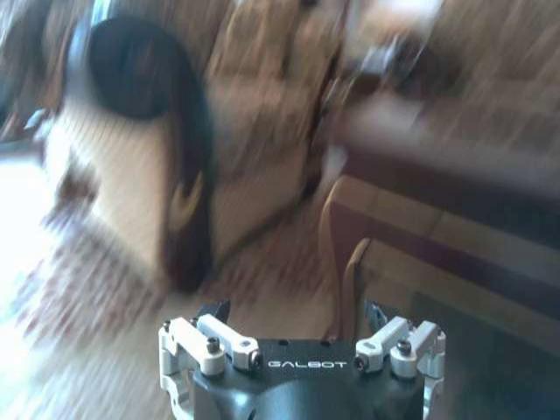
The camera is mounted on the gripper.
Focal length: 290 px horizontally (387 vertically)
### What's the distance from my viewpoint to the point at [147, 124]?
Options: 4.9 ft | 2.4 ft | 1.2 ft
2.4 ft

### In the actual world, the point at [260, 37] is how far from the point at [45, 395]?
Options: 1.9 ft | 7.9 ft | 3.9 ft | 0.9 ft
3.9 ft

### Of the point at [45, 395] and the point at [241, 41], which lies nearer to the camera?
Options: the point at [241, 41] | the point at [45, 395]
the point at [45, 395]

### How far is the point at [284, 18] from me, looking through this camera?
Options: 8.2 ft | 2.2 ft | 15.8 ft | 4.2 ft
4.2 ft

